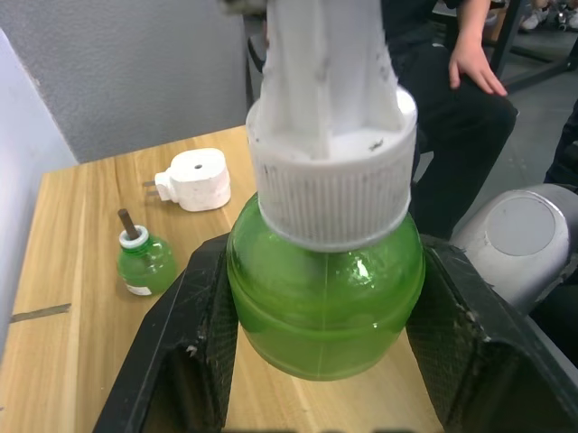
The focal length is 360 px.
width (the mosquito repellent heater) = 3 inches.
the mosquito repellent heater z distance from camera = 14 inches.
